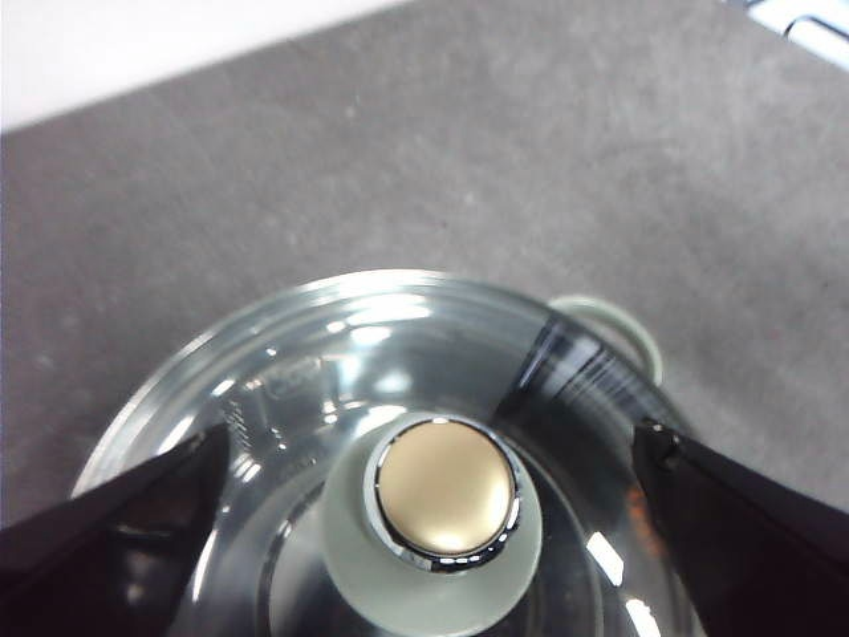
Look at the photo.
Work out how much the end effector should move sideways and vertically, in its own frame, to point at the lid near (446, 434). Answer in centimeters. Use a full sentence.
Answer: To center the lid near (446, 434) on the tool axis, the gripper moves 0.4 centimetres to the right and 2.7 centimetres down.
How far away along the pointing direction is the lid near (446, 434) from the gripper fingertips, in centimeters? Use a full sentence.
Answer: Along where the gripper points, the separation between its tips and the lid near (446, 434) is 4.8 centimetres.
